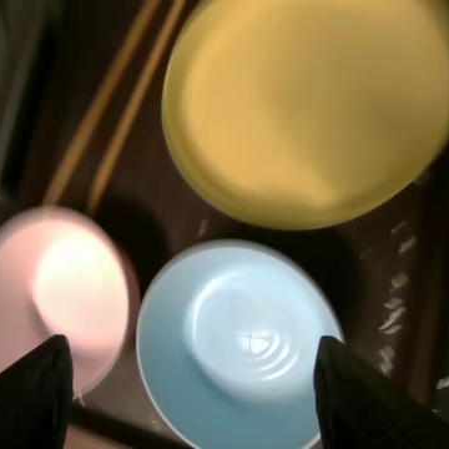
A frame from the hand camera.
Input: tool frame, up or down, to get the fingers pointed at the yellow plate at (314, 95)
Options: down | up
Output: up
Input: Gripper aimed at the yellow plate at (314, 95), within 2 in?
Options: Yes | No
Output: No
